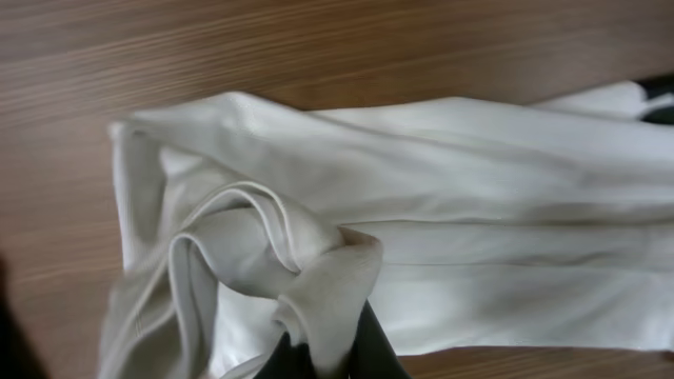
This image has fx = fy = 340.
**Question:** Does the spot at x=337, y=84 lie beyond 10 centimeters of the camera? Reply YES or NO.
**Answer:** YES

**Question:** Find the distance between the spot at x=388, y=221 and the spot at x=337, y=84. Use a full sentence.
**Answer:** The straight-line distance between the spot at x=388, y=221 and the spot at x=337, y=84 is 9.6 centimeters.

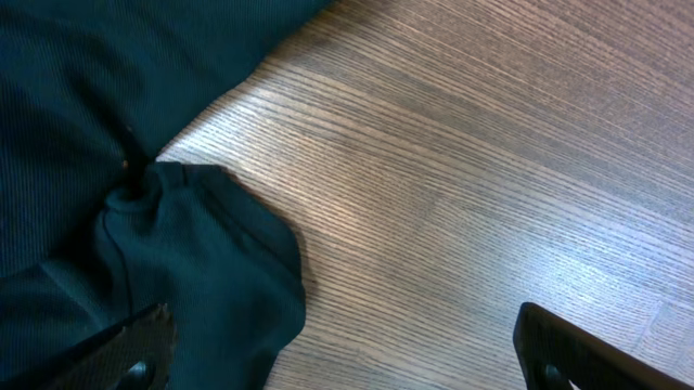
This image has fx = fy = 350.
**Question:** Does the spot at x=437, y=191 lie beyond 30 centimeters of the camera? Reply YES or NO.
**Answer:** NO

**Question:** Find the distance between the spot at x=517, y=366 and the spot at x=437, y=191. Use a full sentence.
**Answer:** The straight-line distance between the spot at x=517, y=366 and the spot at x=437, y=191 is 11.9 centimeters.

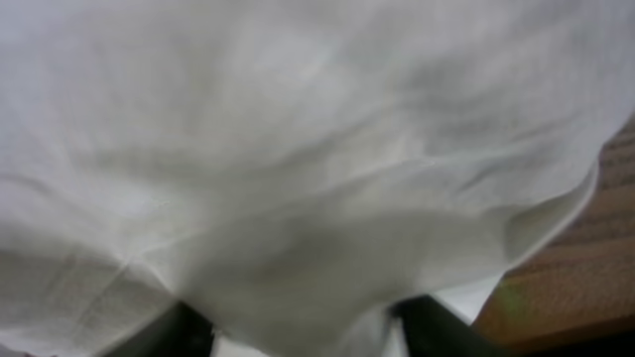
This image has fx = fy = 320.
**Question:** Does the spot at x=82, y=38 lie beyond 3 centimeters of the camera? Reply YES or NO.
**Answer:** YES

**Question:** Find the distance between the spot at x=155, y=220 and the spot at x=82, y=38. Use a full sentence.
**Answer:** The straight-line distance between the spot at x=155, y=220 and the spot at x=82, y=38 is 4.7 centimeters.

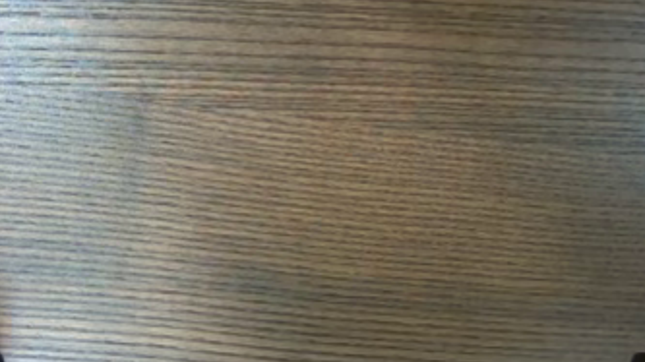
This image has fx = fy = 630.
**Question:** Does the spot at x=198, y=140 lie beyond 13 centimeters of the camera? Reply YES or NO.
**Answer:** YES

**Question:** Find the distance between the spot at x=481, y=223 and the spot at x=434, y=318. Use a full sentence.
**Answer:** The straight-line distance between the spot at x=481, y=223 and the spot at x=434, y=318 is 3.0 centimeters.

